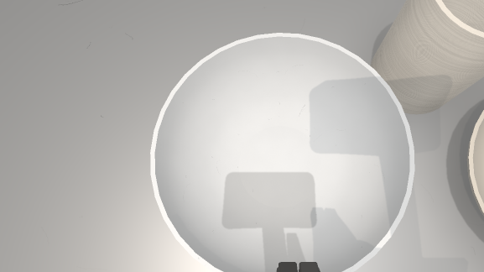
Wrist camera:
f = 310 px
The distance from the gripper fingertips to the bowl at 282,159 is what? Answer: 0.138 m in a straight line.
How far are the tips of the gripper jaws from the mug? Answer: My estimate: 0.150 m.
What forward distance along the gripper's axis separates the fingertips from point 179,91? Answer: 0.118 m along the approach axis.
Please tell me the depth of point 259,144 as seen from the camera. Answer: The depth is 0.260 m.
